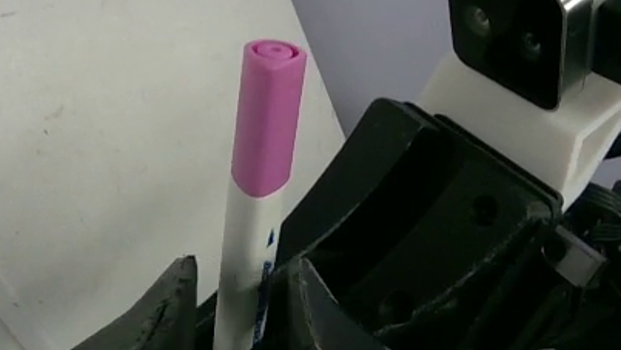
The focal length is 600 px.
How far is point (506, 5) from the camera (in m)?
0.156
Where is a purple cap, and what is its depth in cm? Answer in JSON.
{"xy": [271, 74], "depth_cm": 11.0}
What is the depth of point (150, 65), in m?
0.420
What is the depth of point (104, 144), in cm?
36.2
